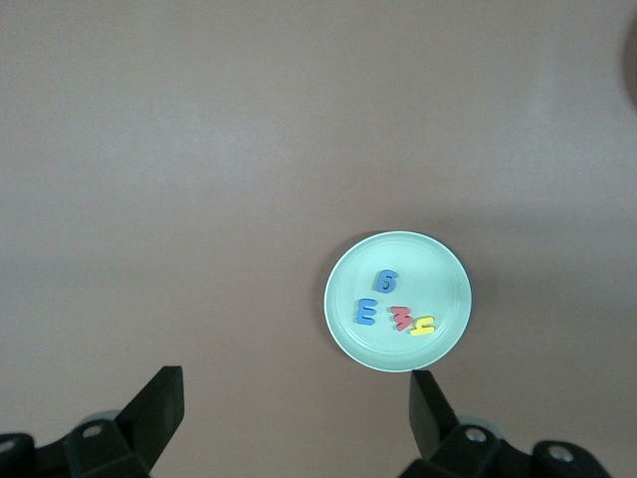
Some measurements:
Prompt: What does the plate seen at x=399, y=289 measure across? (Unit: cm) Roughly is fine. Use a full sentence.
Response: In reality, the plate seen at x=399, y=289 is 20 centimeters wide.

